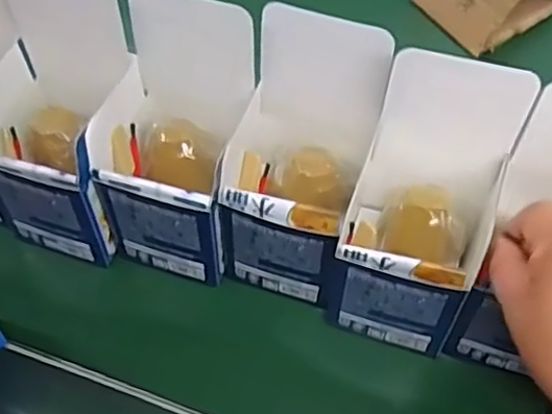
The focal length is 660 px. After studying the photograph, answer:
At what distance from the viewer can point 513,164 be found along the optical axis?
1.294 feet

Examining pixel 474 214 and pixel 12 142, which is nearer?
pixel 474 214

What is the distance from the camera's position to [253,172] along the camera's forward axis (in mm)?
448

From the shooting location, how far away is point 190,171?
44.7 centimetres

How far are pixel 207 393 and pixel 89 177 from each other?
0.781 ft

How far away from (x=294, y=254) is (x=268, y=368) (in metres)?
0.180

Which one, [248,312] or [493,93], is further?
[248,312]

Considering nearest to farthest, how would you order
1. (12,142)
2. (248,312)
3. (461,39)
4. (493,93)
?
(493,93), (12,142), (248,312), (461,39)

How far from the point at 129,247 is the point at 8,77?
0.460ft

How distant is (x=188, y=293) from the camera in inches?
22.24

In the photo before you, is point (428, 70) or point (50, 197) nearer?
point (428, 70)

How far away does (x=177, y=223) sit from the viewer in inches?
16.95

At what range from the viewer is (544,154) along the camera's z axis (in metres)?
0.383

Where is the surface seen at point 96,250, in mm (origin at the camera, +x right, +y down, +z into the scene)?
(-130, 33, 477)

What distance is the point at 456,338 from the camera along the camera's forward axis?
1.420 ft

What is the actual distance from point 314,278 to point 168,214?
107 mm

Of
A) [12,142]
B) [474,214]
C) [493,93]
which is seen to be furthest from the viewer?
[12,142]

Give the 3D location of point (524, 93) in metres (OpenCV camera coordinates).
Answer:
(0.135, -0.061, 0.364)

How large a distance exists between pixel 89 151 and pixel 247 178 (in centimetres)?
10.4

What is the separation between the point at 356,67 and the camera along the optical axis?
39.5cm

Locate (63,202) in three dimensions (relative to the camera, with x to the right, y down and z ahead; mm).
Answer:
(-140, -2, 434)

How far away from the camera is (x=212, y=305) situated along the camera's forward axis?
0.564 m

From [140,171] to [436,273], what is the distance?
217 mm
